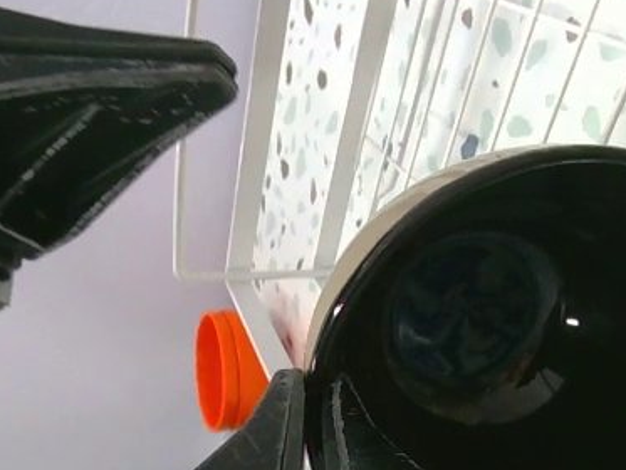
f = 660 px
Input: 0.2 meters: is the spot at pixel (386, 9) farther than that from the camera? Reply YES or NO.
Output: YES.
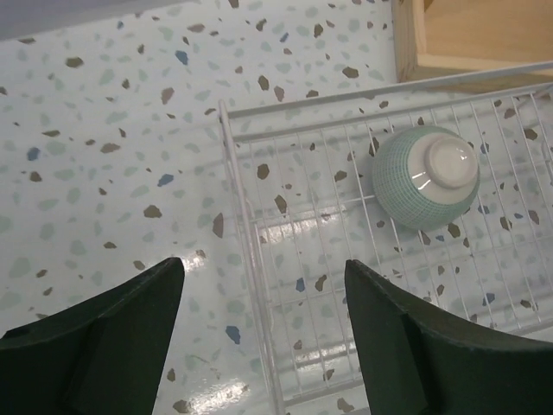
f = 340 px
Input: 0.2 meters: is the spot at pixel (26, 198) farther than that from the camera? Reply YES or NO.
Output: YES.
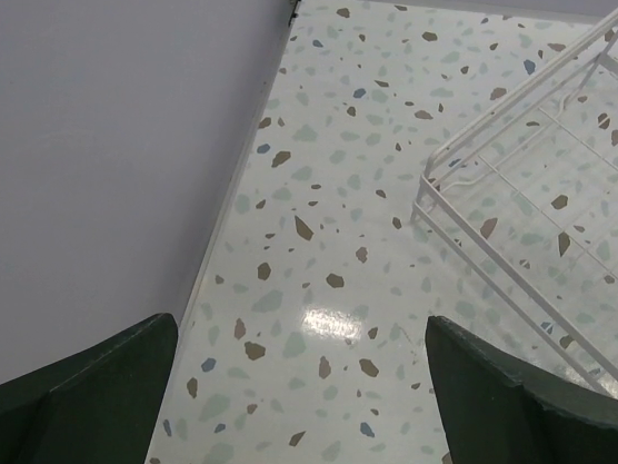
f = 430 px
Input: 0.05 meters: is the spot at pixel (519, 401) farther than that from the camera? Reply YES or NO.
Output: YES.
